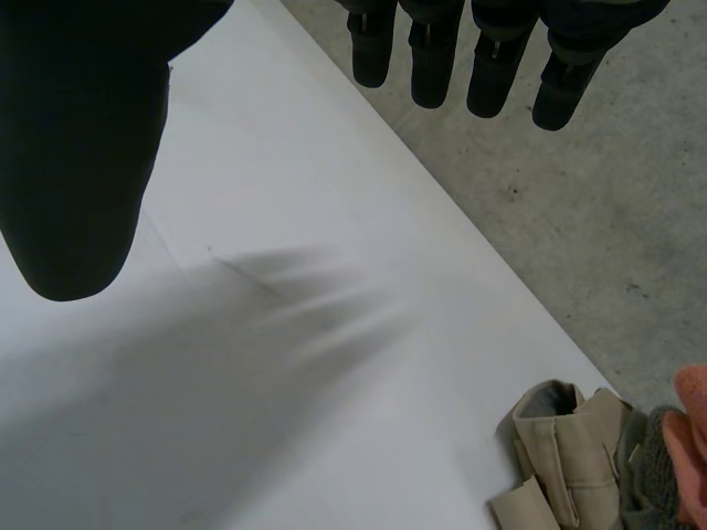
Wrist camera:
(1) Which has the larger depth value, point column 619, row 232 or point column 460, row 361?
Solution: Point column 619, row 232.
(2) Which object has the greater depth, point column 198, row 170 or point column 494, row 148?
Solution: Point column 494, row 148, by depth.
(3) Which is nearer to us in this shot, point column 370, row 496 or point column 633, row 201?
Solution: point column 370, row 496
